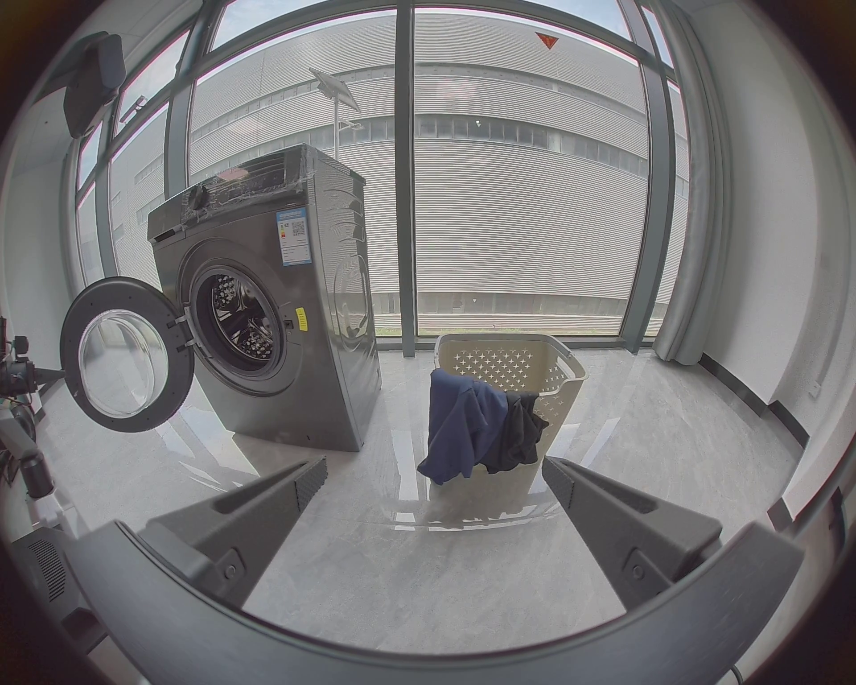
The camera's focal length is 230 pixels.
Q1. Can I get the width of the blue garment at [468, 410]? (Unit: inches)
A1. Roughly 6.4 in.

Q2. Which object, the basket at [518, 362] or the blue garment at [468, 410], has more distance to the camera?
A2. The basket.

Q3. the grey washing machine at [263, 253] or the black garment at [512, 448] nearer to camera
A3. The grey washing machine.

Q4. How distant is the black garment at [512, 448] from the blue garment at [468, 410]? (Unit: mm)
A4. Roughly 149 mm.

